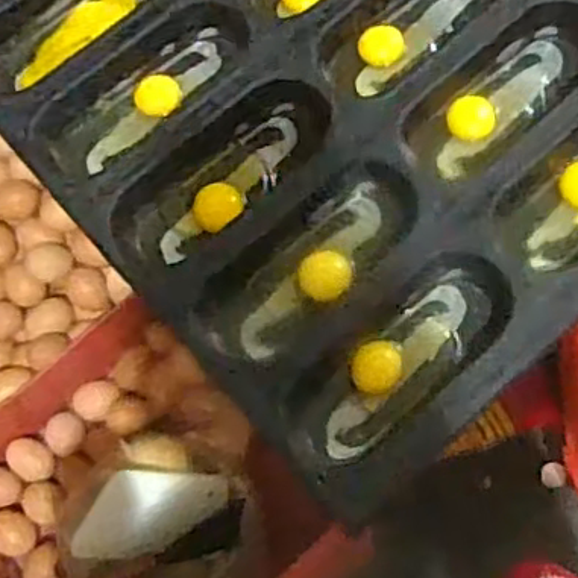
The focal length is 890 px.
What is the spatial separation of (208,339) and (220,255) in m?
0.060

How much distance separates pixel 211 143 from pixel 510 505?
83.3cm

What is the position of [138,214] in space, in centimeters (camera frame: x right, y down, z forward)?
(-11.0, -5.6, 67.4)

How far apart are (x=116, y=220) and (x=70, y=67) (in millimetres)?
147

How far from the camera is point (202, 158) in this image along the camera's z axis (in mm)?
691

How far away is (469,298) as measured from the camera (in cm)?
63.8

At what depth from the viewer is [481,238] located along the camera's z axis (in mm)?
615

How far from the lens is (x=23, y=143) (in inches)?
27.46

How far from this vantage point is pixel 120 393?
1.026m

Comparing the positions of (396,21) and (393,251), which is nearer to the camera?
(393,251)

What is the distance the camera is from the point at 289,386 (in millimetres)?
585

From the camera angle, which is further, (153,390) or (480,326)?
(153,390)

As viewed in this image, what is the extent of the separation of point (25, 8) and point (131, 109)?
0.132 meters

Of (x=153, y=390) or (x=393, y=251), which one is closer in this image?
(x=393, y=251)

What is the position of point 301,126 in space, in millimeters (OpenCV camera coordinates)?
(10, -127, 695)

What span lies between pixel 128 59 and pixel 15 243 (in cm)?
32.9

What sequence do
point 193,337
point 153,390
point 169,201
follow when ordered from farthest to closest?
point 153,390 → point 169,201 → point 193,337

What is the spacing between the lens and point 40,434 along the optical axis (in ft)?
3.371

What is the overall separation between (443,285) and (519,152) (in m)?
0.111

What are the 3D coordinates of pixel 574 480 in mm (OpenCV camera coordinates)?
(397, 266, 1214)

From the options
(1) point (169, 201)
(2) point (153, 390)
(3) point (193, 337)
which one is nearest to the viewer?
(3) point (193, 337)

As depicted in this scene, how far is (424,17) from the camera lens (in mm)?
717

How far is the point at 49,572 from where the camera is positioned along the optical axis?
0.958 meters
